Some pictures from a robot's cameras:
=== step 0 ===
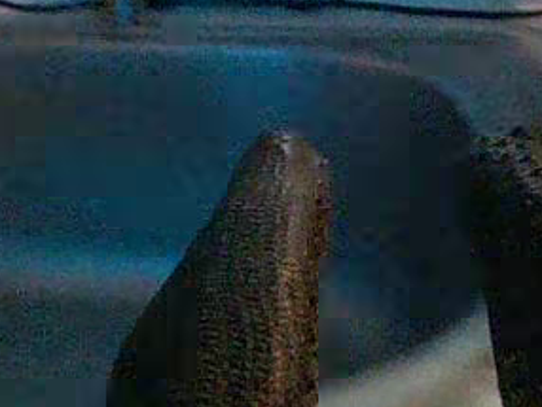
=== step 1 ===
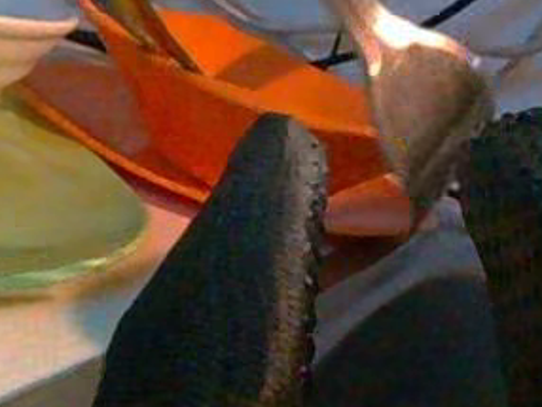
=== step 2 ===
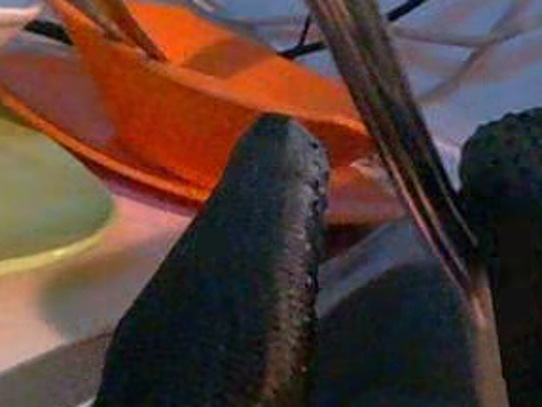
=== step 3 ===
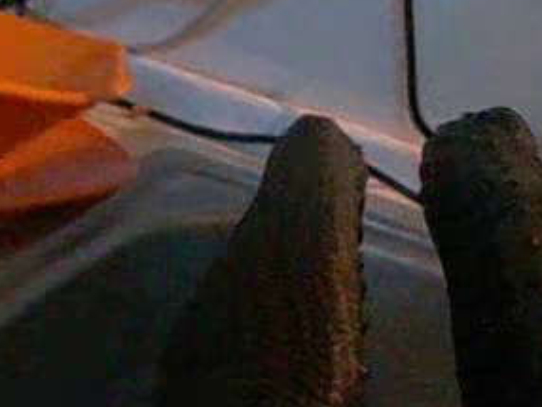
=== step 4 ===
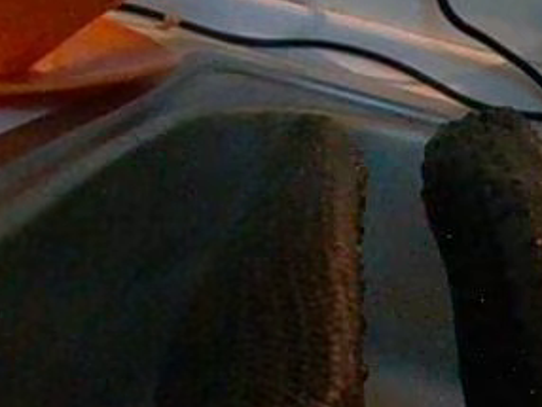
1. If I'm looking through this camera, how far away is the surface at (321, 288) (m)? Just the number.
0.066
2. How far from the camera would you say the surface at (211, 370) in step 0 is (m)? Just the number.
0.066
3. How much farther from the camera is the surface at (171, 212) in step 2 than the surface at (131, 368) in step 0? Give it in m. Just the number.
0.251
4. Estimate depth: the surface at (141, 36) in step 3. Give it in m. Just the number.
0.503
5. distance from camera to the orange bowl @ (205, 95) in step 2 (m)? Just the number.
0.297
